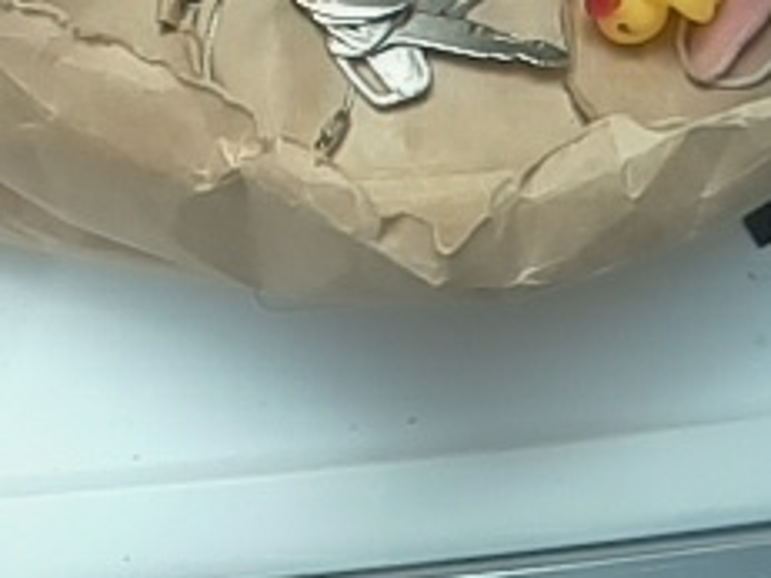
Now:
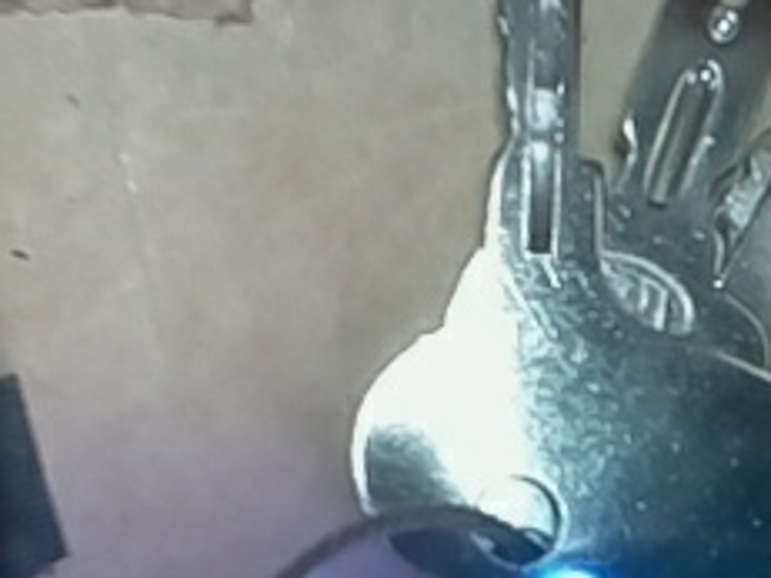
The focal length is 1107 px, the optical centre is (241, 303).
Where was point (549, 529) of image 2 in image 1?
out of view
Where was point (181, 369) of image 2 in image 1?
out of view
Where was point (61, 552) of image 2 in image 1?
out of view
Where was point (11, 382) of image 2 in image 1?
out of view
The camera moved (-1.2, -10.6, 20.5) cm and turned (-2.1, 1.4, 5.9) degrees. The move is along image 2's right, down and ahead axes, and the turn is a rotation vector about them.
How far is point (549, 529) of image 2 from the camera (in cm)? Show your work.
In image 1: out of view, so can't triangulate
Depth by eye ~ 7.7 cm
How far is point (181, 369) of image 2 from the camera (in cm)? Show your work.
In image 1: out of view, so can't triangulate
Depth by eye ~ 7.9 cm
